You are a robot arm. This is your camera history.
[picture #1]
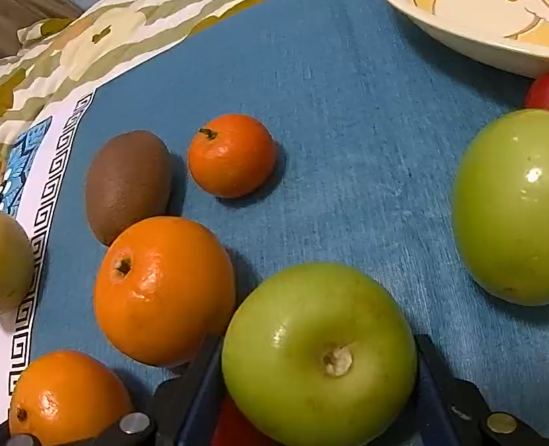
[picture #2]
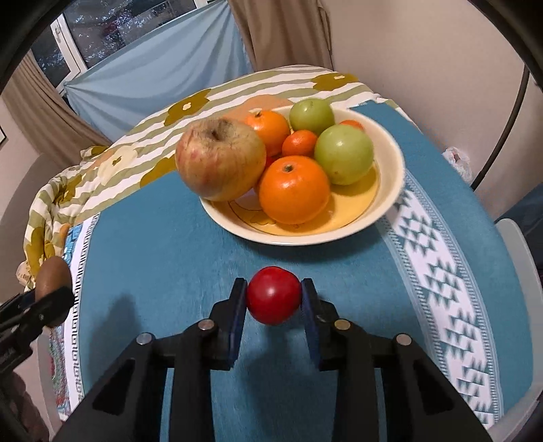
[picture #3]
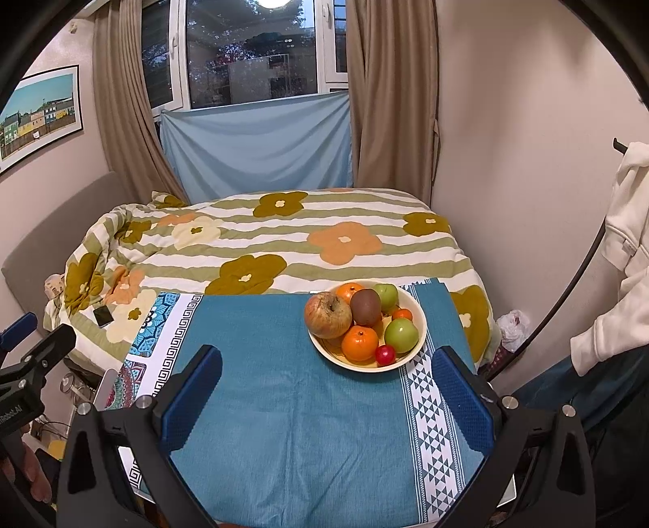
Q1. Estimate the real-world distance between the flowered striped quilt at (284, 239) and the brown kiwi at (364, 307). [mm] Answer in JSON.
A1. {"value_mm": 686}

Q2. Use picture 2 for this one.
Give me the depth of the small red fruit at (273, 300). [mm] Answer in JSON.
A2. {"value_mm": 105}

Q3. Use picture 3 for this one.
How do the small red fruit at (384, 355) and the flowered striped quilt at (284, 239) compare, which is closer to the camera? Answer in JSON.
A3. {"value": "small red fruit"}

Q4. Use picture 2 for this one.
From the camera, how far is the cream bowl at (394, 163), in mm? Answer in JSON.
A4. {"value_mm": 158}

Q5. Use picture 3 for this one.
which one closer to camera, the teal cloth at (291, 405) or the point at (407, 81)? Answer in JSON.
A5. {"value": "teal cloth at (291, 405)"}

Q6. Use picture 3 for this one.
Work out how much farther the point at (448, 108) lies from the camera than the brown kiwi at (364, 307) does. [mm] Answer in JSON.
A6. {"value_mm": 615}

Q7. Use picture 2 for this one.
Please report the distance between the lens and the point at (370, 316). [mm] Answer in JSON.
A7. {"value_mm": 131}

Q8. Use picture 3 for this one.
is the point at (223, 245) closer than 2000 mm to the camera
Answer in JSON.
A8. {"value": true}

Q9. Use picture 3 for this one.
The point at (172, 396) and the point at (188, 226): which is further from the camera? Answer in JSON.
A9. {"value": "point at (188, 226)"}

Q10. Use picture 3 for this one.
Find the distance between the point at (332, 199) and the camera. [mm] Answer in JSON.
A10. {"value_mm": 1229}

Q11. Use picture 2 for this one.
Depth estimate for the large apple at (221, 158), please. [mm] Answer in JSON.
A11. {"value_mm": 130}

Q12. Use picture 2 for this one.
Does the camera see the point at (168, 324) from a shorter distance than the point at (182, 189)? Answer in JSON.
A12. {"value": true}

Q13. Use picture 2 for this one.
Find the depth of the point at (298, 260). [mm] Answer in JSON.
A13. {"value_mm": 166}

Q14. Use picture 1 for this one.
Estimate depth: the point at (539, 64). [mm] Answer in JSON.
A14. {"value_mm": 116}

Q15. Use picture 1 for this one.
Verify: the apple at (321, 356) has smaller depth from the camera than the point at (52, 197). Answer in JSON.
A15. {"value": true}

